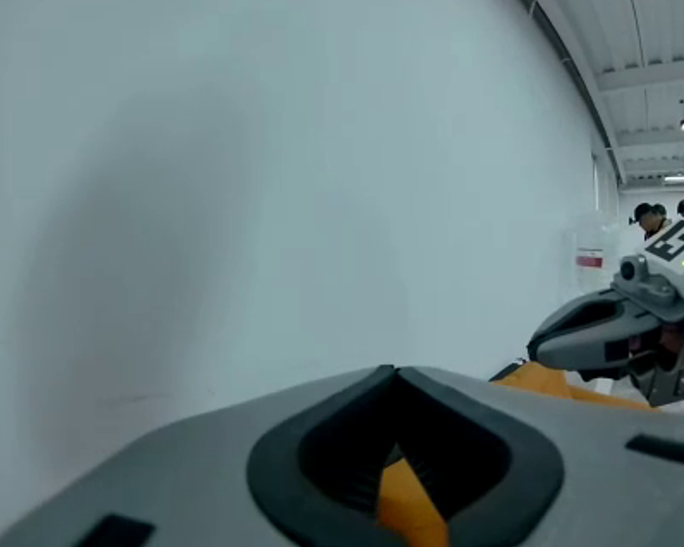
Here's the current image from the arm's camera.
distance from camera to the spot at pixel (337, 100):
19 inches
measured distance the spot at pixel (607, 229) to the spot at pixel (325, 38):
64 inches
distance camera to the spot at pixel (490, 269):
32 inches
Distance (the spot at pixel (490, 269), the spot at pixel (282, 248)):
28 inches
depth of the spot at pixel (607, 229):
38 inches
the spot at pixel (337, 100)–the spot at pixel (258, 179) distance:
10 inches
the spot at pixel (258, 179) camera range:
17 inches
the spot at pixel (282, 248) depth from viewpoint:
19 inches
